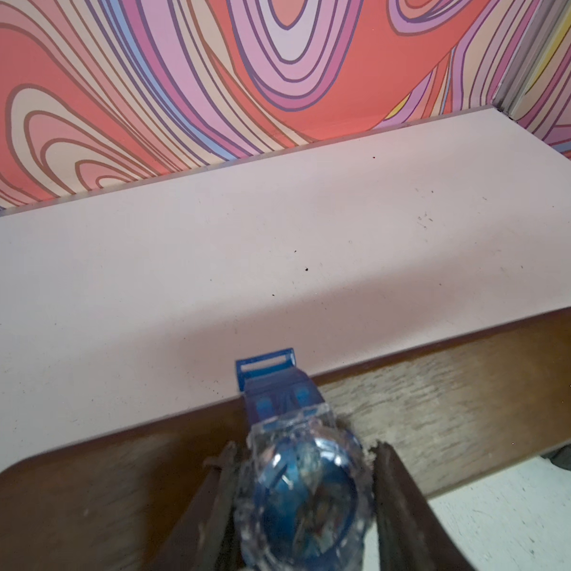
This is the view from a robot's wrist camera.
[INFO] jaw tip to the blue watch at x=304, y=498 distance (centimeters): 1.6
